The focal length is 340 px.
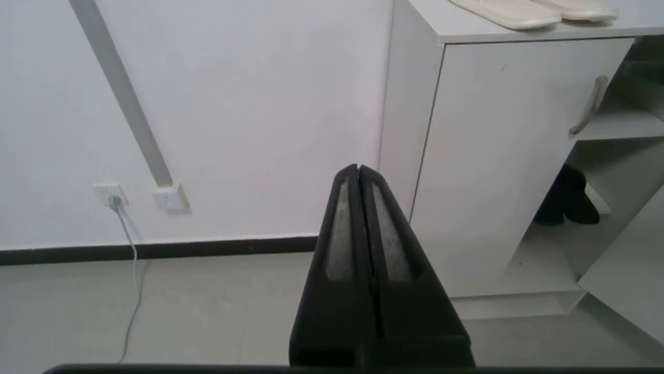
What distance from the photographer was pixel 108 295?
105.1 centimetres

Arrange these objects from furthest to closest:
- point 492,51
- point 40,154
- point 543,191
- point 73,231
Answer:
point 73,231, point 40,154, point 543,191, point 492,51

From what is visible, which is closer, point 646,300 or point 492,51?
point 492,51

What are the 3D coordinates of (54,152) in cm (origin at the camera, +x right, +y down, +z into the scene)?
(-70.5, -10.0, 86.5)

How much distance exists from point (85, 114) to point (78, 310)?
610 mm

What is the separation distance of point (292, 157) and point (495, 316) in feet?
2.63

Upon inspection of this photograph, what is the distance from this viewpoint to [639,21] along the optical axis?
1.639 feet

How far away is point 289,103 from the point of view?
82.8 centimetres

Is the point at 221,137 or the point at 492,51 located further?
the point at 221,137

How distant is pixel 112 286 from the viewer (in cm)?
106.9

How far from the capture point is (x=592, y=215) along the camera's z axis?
807 millimetres

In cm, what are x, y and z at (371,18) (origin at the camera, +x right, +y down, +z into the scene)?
(9.3, -37.1, 72.3)

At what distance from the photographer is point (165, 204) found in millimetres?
962

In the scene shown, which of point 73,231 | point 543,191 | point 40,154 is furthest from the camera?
point 73,231

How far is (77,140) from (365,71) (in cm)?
73.9

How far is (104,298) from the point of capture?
3.424 feet

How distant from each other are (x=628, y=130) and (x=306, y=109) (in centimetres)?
64.2

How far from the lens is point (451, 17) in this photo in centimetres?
49.8

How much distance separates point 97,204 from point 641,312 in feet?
4.82

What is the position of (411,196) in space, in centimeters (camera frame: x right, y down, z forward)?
(15.9, 1.1, 64.9)

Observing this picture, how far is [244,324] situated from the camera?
1004mm

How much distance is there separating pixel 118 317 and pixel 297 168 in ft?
2.30
